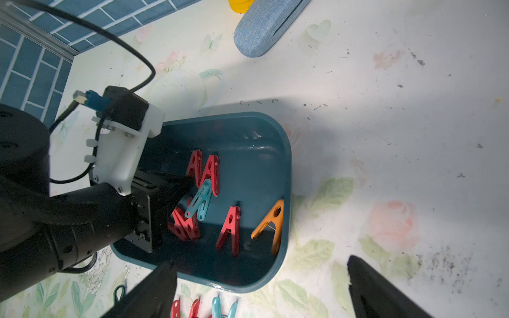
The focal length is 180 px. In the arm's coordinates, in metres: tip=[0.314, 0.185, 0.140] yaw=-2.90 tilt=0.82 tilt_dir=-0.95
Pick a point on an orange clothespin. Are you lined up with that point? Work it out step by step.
Orange clothespin: at (274, 216)
Spot straight below the gripper: (285, 249)
Error right in the image ≈ -0.025 m
Error up in the image ≈ 0.026 m
Image right, in the arm's axes = (cos(yaw), sin(yaw)) = (cos(-2.90), sin(-2.90)) = (-0.971, -0.239)
Image up, in the arm's axes = (-sin(yaw), cos(yaw)) = (0.239, -0.971)
Move = error right × image right + error up × image up = -0.025 × (-0.971, -0.239) + 0.026 × (0.239, -0.971) = (0.030, -0.019) m
Goal = tip + move = (0.314, 0.185) + (0.030, -0.019) = (0.344, 0.166) m
Distance to move = √(0.030² + (-0.019)²) = 0.036 m
Lined up (within 0.02 m)? 0.036 ≥ 0.02, so no
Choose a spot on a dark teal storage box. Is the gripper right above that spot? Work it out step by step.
Dark teal storage box: at (248, 139)
Spot straight below the gripper: (285, 249)
Error right in the image ≈ -0.061 m
Error up in the image ≈ 0.123 m
Image right, in the arm's axes = (cos(yaw), sin(yaw)) = (cos(-2.90), sin(-2.90)) = (-0.971, -0.239)
Image up, in the arm's axes = (-sin(yaw), cos(yaw)) = (0.239, -0.971)
Move = error right × image right + error up × image up = -0.061 × (-0.971, -0.239) + 0.123 × (0.239, -0.971) = (0.089, -0.105) m
Goal = tip + move = (0.314, 0.185) + (0.089, -0.105) = (0.403, 0.080) m
Distance to move = √(0.089² + (-0.105)²) = 0.138 m
Lined up (within 0.02 m)? 0.138 ≥ 0.02, so no
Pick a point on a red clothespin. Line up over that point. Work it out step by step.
Red clothespin: at (232, 222)
Spot straight below the gripper: (285, 249)
Error right in the image ≈ -0.082 m
Error up in the image ≈ 0.019 m
Image right, in the arm's axes = (cos(yaw), sin(yaw)) = (cos(-2.90), sin(-2.90)) = (-0.971, -0.239)
Image up, in the arm's axes = (-sin(yaw), cos(yaw)) = (0.239, -0.971)
Move = error right × image right + error up × image up = -0.082 × (-0.971, -0.239) + 0.019 × (0.239, -0.971) = (0.084, 0.001) m
Goal = tip + move = (0.314, 0.185) + (0.084, 0.001) = (0.398, 0.186) m
Distance to move = √(0.084² + 0.001²) = 0.084 m
Already lined up (within 0.02 m)? 0.084 ≥ 0.02, so no
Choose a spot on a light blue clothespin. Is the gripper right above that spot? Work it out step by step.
Light blue clothespin: at (200, 201)
Spot straight below the gripper: (285, 249)
Error right in the image ≈ -0.134 m
Error up in the image ≈ 0.045 m
Image right, in the arm's axes = (cos(yaw), sin(yaw)) = (cos(-2.90), sin(-2.90)) = (-0.971, -0.239)
Image up, in the arm's axes = (-sin(yaw), cos(yaw)) = (0.239, -0.971)
Move = error right × image right + error up × image up = -0.134 × (-0.971, -0.239) + 0.045 × (0.239, -0.971) = (0.141, -0.012) m
Goal = tip + move = (0.314, 0.185) + (0.141, -0.012) = (0.455, 0.173) m
Distance to move = √(0.141² + (-0.012)²) = 0.142 m
Lined up (within 0.02 m)? 0.142 ≥ 0.02, so no
